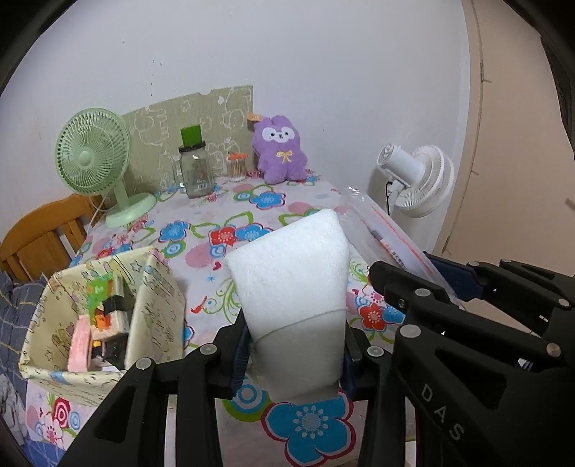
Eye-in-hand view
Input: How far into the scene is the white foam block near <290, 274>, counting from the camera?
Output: The camera is 9.8cm from the white foam block near <290, 274>.
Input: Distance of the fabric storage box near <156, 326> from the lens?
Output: It's 16.4cm away.
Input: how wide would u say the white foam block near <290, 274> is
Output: Approximately 4.4cm.
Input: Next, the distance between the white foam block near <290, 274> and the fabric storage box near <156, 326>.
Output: Best guess: 14.7cm.
